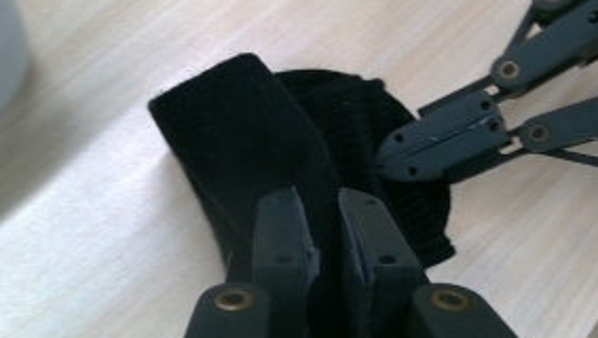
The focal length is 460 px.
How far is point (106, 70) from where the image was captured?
163 mm

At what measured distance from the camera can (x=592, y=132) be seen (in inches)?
5.05

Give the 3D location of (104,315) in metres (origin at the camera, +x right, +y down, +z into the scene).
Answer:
(-0.063, 0.048, 0.142)

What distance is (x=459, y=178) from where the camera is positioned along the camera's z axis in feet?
0.481

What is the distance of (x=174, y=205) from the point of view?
0.158 meters

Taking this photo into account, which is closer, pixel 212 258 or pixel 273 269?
pixel 273 269

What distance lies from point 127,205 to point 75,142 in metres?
0.028

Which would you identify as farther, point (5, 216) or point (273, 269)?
point (5, 216)

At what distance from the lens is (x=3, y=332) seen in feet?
0.434

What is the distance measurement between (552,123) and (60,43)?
0.161 meters

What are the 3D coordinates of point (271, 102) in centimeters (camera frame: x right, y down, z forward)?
(-0.6, -1.4, 9.6)

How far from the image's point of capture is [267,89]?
0.096m

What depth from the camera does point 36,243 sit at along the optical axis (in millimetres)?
141

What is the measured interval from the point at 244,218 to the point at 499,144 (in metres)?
0.085

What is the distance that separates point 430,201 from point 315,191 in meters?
0.073

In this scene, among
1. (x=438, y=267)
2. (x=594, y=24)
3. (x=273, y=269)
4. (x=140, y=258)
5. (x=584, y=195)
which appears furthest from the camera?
(x=584, y=195)

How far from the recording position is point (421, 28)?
209mm

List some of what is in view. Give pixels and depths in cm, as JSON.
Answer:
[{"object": "sock", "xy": [248, 144], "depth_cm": 9.7}]
